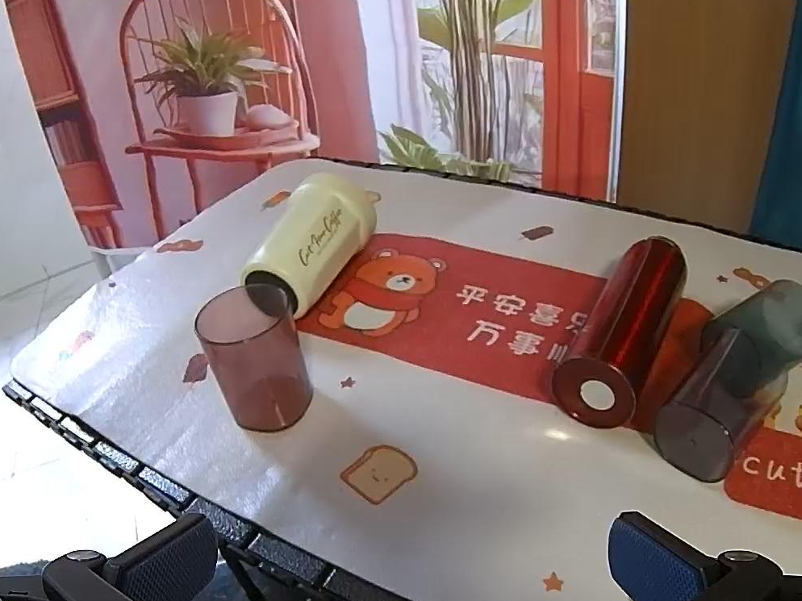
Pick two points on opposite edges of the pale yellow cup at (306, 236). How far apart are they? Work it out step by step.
True size ≈ 7.4 cm
Edges: (279, 219), (347, 262)
Apparent size = √((347 - 279)² + (262 - 219)²) = 80 px
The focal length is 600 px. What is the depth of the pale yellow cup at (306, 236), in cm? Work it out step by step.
Depth = focal length · true size / apparent size = 600 · 7.4 / 80 = 55.5 cm
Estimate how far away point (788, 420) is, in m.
0.393
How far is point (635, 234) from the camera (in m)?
0.605
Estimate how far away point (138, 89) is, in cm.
98.3
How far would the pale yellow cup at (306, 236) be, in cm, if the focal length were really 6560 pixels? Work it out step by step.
Depth = focal length · true size / apparent size = 6560 · 7.4 / 80 = 606.8 cm
